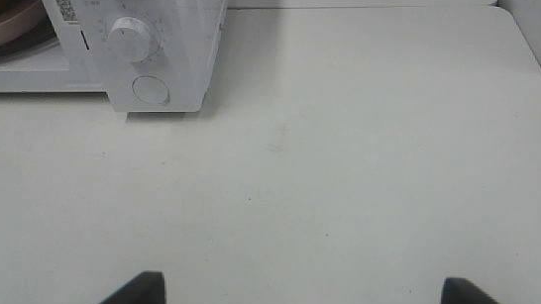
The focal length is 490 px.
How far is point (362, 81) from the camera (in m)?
0.561
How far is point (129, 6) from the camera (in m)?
0.428
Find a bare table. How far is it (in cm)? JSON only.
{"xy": [386, 180], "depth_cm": 45.9}
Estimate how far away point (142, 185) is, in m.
0.460
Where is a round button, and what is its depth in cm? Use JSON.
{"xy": [150, 89], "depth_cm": 49.3}
